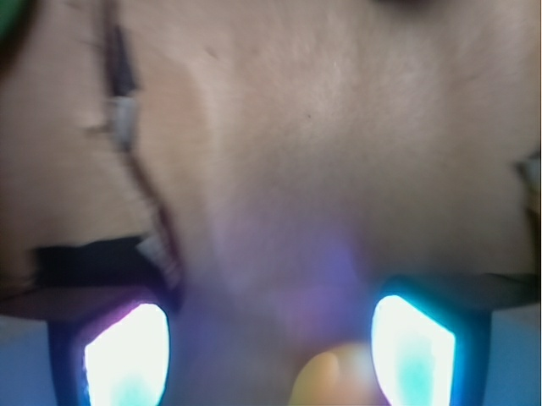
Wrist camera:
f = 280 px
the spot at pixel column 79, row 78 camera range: 0.079 m
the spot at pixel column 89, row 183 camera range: 0.084 m
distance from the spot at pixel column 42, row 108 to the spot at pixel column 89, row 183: 0.028 m
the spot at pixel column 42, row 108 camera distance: 0.081 m
